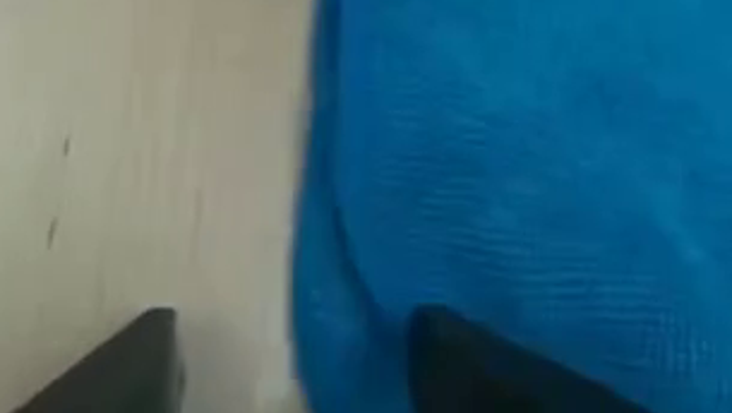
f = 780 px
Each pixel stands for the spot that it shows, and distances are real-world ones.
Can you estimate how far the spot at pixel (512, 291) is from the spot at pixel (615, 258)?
A straight line from the spot at pixel (615, 258) to the spot at pixel (512, 291) would be 1.7 cm long.
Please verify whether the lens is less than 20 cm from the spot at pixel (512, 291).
yes
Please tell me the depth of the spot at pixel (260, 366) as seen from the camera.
The distance from the camera to the spot at pixel (260, 366) is 10.7 cm.
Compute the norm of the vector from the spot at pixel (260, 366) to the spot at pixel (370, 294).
Straight-line distance, the spot at pixel (260, 366) to the spot at pixel (370, 294): 1.9 cm.
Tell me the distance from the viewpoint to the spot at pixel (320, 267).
The depth of the spot at pixel (320, 267) is 11.3 cm.
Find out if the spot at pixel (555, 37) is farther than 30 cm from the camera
no
